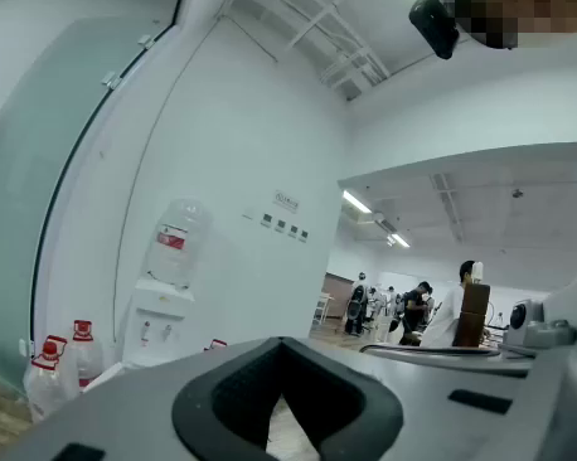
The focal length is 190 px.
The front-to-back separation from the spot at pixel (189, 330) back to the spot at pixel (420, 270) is 12 ft.
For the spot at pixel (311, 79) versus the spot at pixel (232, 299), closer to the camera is the spot at pixel (232, 299).
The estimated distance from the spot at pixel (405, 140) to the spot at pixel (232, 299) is 6 ft.
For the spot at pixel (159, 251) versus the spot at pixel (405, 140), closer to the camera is the spot at pixel (159, 251).
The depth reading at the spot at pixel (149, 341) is 2 ft.
